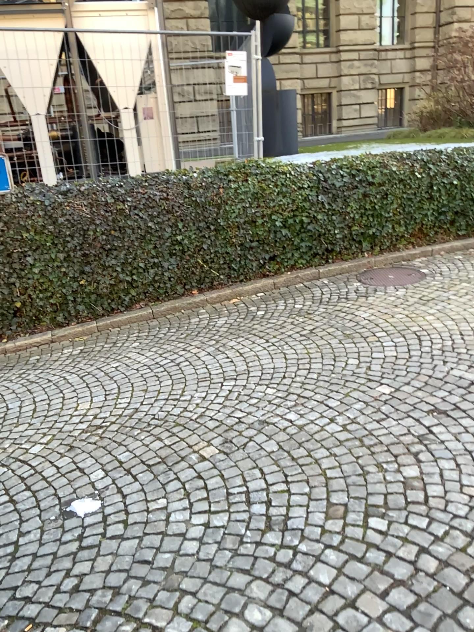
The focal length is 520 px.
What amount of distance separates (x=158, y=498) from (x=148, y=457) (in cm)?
46

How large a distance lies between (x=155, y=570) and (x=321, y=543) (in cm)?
73

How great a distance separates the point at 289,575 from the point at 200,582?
367mm

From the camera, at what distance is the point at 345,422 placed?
10.8 ft

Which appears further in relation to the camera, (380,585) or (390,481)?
(390,481)

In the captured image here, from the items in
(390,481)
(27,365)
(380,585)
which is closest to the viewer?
(380,585)

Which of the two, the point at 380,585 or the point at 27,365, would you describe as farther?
the point at 27,365

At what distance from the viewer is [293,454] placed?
300 centimetres

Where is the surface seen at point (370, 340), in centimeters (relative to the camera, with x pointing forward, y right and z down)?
(450, 116, 27)

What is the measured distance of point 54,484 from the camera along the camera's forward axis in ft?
9.96

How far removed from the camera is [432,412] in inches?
128

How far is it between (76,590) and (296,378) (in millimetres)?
2214

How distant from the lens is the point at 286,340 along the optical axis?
4.69m

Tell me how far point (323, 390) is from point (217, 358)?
3.69 feet

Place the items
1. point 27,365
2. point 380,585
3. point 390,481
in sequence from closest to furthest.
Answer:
point 380,585 → point 390,481 → point 27,365

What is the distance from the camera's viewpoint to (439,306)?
498 centimetres

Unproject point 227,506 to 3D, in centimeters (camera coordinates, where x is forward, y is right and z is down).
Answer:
(261, -4, 99)

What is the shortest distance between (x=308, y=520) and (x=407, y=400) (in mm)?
1358

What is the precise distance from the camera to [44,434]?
12.0 ft

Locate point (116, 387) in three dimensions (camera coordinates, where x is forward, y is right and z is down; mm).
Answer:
(4230, -973, 637)

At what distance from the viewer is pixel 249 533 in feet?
7.86

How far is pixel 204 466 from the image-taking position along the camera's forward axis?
9.84ft
